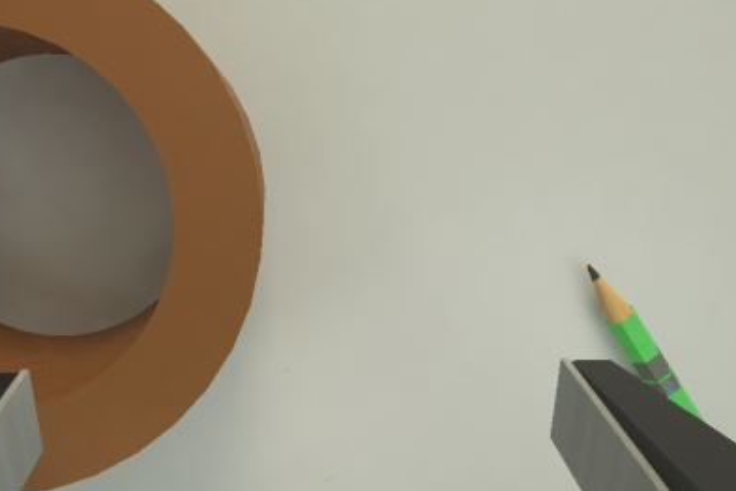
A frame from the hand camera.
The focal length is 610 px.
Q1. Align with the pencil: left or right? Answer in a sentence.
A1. The side of the gripper that the pencil is on is the right.

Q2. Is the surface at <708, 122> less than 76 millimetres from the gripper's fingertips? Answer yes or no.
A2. no

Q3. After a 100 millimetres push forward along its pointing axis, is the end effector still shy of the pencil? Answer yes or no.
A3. no

